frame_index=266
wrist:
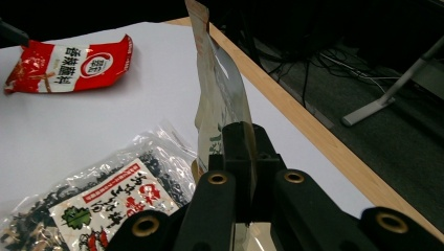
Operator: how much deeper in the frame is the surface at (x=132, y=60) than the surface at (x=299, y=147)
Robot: 84 mm
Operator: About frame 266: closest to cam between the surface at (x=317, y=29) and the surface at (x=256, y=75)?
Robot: the surface at (x=256, y=75)
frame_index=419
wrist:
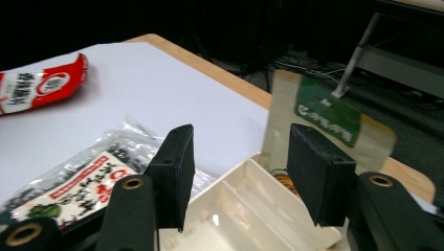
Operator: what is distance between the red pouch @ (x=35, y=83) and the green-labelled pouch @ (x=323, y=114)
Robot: 547 mm
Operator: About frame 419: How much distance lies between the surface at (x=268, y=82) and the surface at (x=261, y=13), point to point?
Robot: 499 mm
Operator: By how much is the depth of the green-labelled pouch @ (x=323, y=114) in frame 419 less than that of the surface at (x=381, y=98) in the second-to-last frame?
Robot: 1298 mm
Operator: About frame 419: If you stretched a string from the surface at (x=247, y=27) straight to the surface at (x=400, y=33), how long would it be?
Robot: 948 mm
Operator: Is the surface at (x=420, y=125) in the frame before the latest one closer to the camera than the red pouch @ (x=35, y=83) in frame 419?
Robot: no
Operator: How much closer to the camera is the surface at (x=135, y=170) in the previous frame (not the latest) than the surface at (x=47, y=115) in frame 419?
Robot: 85 mm
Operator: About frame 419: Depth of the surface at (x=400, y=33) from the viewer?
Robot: 1397 mm
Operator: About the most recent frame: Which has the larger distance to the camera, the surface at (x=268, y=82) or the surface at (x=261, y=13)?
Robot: the surface at (x=268, y=82)
